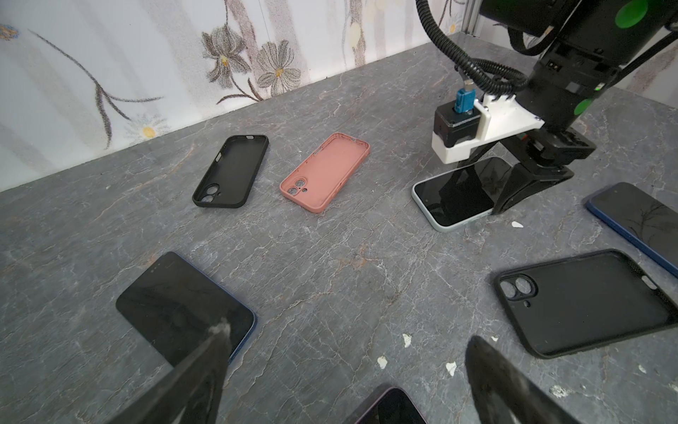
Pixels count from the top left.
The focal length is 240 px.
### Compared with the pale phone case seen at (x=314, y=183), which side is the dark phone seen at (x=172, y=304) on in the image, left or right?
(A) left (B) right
A

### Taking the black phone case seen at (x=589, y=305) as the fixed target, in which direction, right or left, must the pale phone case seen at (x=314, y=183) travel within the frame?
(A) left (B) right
B

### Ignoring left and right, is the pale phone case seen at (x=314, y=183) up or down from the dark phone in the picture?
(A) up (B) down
A

